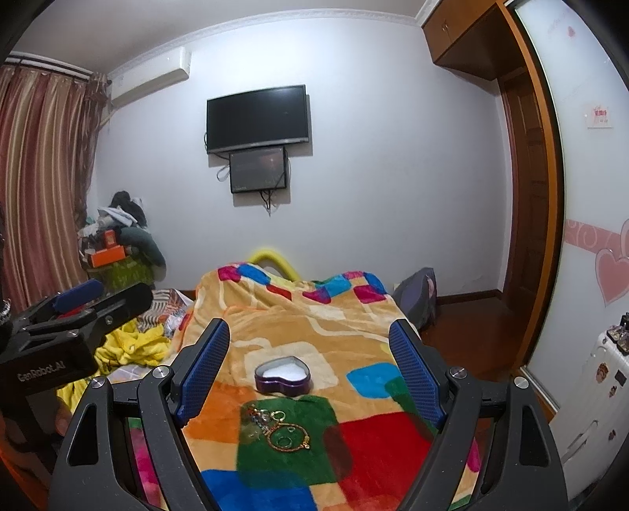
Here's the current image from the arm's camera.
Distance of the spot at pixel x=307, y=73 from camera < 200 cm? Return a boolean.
true

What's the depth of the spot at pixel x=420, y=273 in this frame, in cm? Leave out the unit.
153

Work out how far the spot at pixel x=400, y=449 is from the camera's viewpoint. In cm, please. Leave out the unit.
23

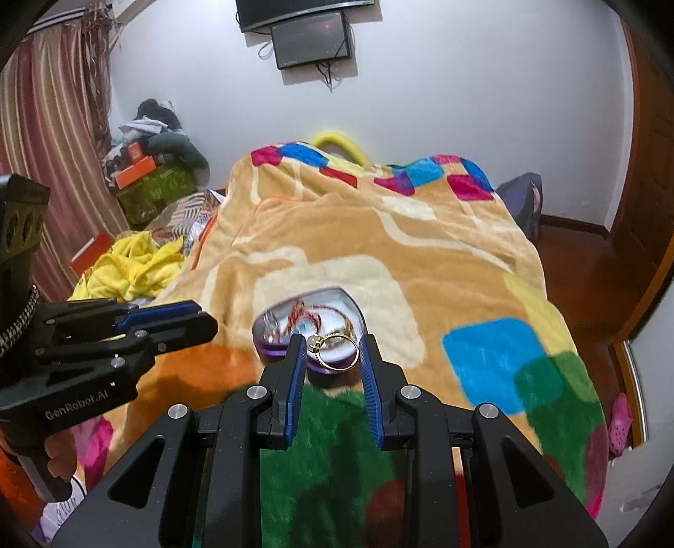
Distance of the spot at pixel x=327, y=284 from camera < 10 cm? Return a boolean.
false

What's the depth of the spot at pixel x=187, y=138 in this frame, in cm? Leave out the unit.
137

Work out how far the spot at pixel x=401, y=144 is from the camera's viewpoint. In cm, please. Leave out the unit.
124

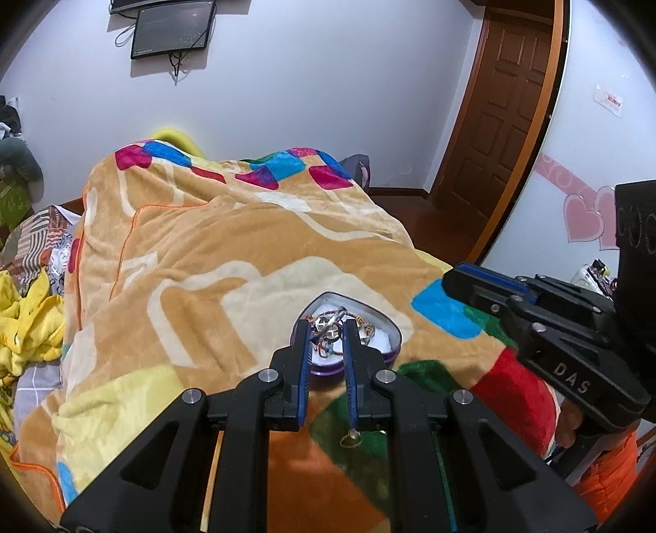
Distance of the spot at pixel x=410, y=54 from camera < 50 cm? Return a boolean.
false

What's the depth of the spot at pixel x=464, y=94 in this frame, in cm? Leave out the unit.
147

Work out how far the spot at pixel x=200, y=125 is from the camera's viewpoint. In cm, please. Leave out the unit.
105

